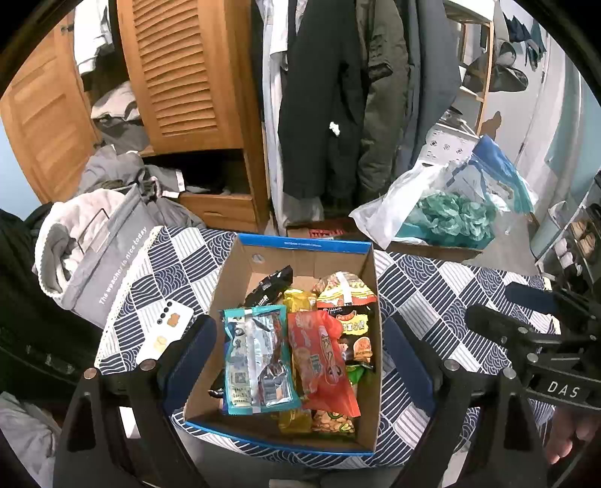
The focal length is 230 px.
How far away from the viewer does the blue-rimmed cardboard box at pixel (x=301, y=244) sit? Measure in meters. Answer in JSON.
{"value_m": 0.367}

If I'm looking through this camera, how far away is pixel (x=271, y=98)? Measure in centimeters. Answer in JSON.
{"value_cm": 50.4}

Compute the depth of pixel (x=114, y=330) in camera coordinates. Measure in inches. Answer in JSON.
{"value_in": 13.9}

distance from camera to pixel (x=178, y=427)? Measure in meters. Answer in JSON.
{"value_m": 0.260}

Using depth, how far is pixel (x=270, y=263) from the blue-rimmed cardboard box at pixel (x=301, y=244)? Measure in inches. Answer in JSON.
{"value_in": 3.3}

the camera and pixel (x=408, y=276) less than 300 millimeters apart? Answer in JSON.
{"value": false}

